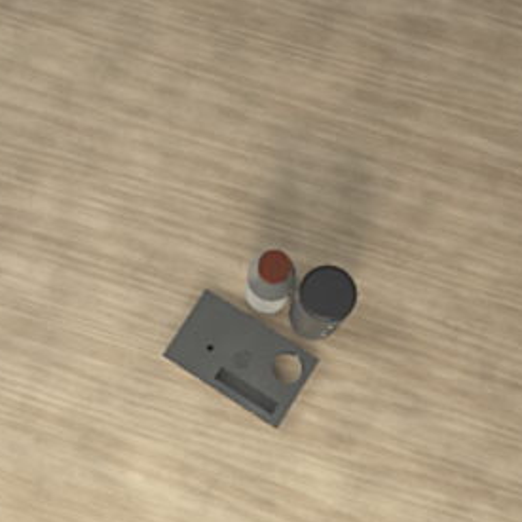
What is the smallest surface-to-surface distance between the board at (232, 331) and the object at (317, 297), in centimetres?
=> about 1.2 cm
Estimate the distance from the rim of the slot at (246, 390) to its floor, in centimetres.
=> about 1.1 cm
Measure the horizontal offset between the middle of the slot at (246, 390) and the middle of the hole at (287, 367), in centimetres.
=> about 4.8 cm
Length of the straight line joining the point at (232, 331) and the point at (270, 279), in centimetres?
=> about 12.9 cm
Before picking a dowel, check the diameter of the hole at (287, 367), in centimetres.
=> about 3.2 cm
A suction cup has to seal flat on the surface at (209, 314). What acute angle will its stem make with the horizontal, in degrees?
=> about 90 deg
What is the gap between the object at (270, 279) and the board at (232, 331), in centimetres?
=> about 0.9 cm
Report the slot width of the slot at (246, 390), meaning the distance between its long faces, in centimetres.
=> about 1.3 cm
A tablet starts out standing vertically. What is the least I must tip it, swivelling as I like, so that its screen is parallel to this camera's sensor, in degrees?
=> about 77 deg
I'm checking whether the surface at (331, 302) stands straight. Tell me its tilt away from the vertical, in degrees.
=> about 90 deg
